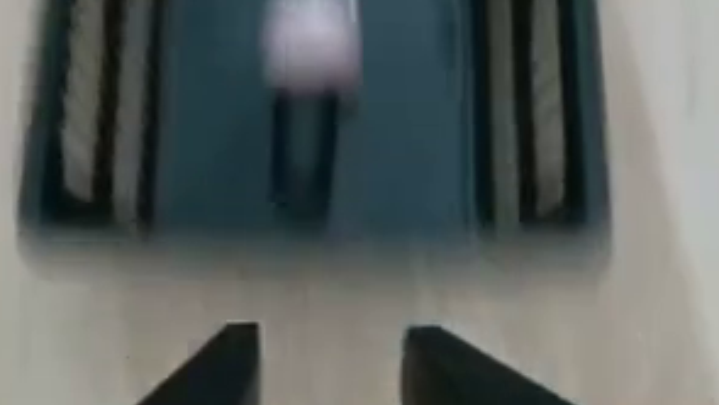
In this image, the depth of pixel (444, 125) is roughly 21.0 cm.
The distance separating pixel (469, 169) and pixel (13, 372) is roughly 12.8 cm.
Measured from the camera, pixel (169, 211) is 20.0 cm away.
The range from the camera to pixel (676, 230) is 20.8 cm.
In camera coordinates, pixel (13, 372) has a depth of 19.0 cm.
The depth of pixel (532, 74) exceeds that of pixel (469, 352) by 9.2 cm.
Along the camera's viewing axis, pixel (469, 169) is 20.8 cm out.
